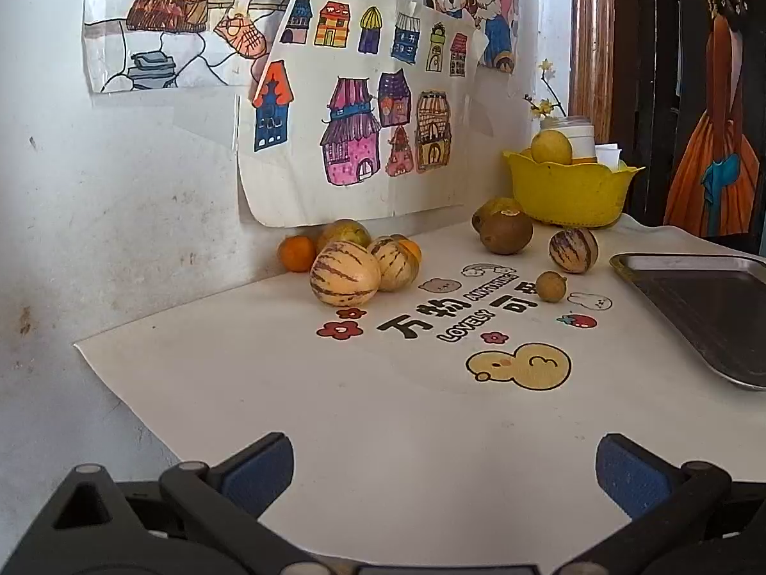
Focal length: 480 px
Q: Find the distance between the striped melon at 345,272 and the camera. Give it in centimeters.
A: Around 33.4 centimeters.
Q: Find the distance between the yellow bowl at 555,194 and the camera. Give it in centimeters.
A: Around 62.7 centimeters.
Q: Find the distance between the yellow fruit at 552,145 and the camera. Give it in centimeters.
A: Around 58.7 centimeters.
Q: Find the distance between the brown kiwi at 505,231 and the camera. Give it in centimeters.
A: Around 50.2 centimeters.
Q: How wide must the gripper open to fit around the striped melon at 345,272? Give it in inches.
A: That'd be about 2.0 inches.
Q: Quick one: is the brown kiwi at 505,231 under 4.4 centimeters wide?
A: Nope.
